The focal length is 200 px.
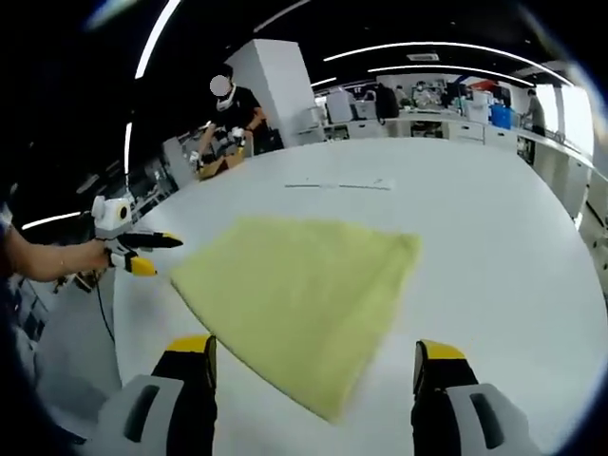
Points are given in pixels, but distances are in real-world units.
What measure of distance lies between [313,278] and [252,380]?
0.127m

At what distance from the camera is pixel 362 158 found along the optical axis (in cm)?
58.0

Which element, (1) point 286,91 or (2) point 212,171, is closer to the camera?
(2) point 212,171

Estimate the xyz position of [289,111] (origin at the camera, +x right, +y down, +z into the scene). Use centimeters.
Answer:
(-32.1, -188.6, 234.7)

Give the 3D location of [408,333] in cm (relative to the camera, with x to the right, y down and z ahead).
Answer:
(8.2, 7.5, 14.7)

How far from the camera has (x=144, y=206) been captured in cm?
371.7

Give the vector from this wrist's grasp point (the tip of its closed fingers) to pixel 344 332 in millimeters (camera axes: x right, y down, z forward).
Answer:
(17, 20, 37)

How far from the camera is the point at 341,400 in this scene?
0.385 ft

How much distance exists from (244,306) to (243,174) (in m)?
0.807

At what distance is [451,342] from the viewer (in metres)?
0.125

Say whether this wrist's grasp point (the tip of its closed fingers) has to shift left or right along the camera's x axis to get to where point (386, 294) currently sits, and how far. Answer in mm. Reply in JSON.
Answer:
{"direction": "right", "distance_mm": 60}

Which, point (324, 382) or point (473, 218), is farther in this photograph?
point (473, 218)

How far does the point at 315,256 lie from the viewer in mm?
253

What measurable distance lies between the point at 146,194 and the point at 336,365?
579.7cm

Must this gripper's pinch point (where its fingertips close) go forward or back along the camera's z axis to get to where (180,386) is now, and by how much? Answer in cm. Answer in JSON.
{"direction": "back", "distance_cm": 7.6}

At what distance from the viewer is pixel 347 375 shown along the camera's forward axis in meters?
0.133

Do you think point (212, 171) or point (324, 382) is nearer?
point (324, 382)

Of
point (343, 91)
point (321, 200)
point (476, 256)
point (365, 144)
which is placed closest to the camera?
point (476, 256)

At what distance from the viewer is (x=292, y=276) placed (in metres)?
0.235

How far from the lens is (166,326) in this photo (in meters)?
0.218

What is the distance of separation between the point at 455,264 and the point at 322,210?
241mm

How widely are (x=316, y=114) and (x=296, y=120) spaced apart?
1.584ft

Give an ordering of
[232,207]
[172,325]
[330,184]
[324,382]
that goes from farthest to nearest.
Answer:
1. [232,207]
2. [330,184]
3. [172,325]
4. [324,382]

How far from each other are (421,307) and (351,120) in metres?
2.378

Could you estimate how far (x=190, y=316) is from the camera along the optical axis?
0.225 metres

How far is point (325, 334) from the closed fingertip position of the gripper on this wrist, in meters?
0.047

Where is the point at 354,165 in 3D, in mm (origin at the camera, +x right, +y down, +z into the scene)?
(122, -231, 535)
